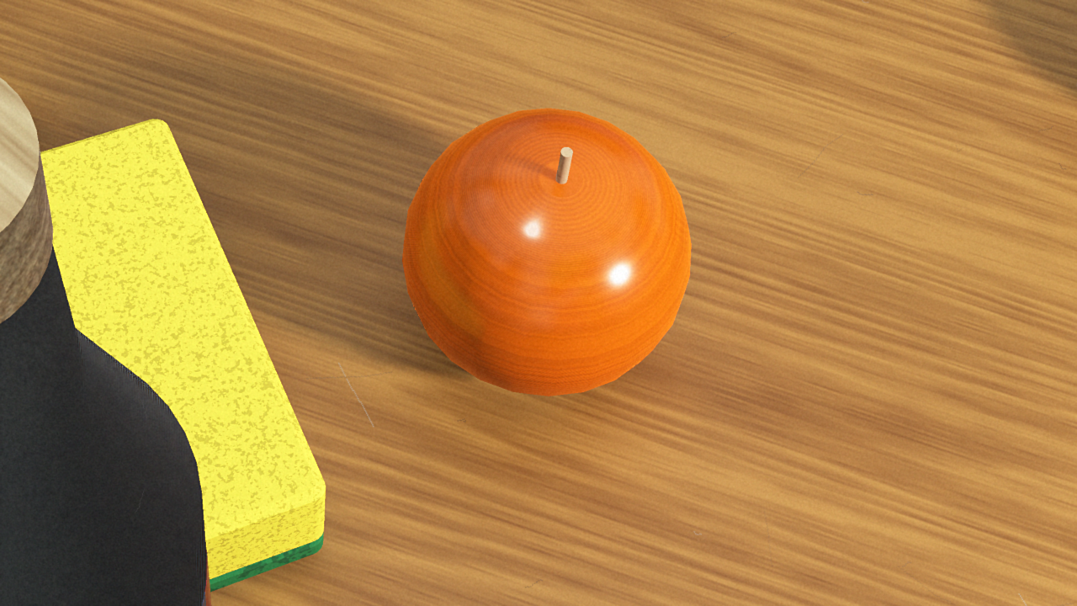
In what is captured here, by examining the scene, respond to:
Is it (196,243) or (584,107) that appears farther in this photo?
(584,107)

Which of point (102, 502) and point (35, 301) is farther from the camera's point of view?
point (102, 502)

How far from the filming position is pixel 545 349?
0.454 meters

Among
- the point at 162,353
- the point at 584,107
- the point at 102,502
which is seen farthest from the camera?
the point at 584,107

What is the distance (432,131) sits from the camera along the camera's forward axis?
0.527 meters

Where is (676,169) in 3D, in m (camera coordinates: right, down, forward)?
(0.034, -0.033, 0.529)

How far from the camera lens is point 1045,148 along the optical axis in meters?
0.544

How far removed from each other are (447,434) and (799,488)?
0.081 meters

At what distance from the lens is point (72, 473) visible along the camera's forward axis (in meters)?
0.284

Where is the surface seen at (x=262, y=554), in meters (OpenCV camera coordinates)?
(-0.059, 0.053, 0.455)

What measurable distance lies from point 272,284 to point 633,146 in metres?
0.094

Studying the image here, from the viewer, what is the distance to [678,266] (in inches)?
18.27

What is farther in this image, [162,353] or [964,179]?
[964,179]

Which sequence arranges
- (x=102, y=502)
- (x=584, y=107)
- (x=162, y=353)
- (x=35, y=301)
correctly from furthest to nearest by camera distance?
(x=584, y=107) > (x=162, y=353) > (x=102, y=502) > (x=35, y=301)

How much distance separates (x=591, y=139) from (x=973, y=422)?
0.118 meters

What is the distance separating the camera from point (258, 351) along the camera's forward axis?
0.457 m

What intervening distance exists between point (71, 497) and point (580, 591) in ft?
0.658

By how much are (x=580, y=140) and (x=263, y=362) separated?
0.083 metres

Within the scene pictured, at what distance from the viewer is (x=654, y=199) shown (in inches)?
18.08

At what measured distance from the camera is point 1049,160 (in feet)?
1.779

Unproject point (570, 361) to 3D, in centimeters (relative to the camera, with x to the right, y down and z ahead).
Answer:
(0.7, 1.2, 45.7)

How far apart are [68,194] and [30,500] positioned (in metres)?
0.201

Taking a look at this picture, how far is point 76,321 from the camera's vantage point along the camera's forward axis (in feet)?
1.497
